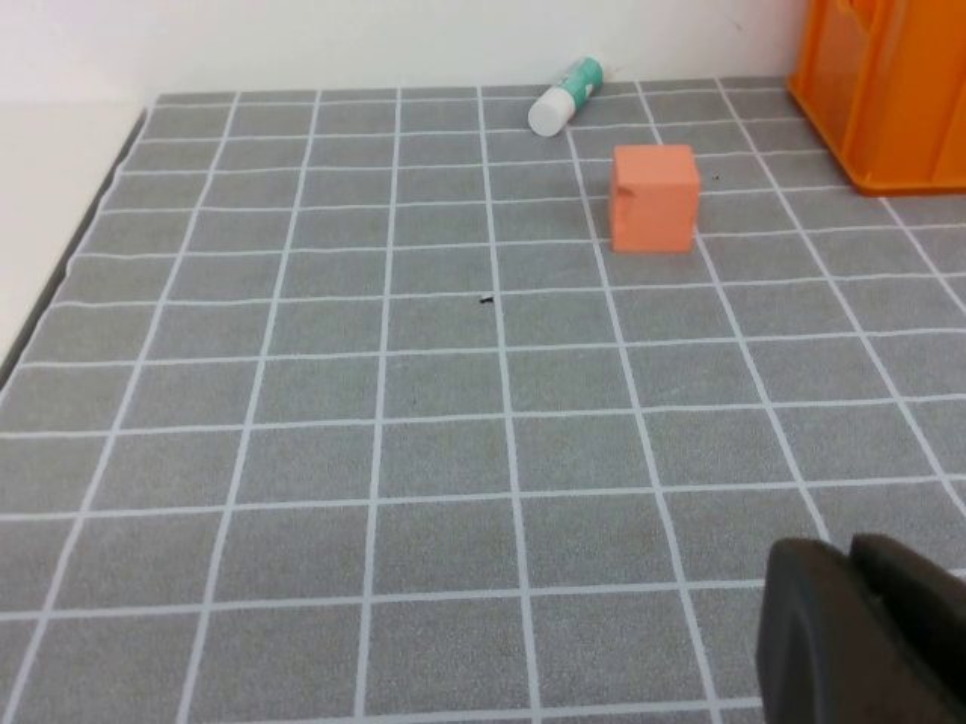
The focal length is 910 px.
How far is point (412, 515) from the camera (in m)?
0.313
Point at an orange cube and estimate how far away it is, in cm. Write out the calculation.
Location: (655, 181)
Edges: (655, 145), (655, 251)
Size in the image = 251 - 145 = 106 px
Actual size ≈ 5.0 cm
Distance from the camera = focal length · actual size / size in the image = 910 · 5.0 / 106 = 42.9 cm
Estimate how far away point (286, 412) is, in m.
0.354
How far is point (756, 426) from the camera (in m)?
0.343
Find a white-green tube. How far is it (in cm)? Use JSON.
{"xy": [559, 104], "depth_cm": 53.0}
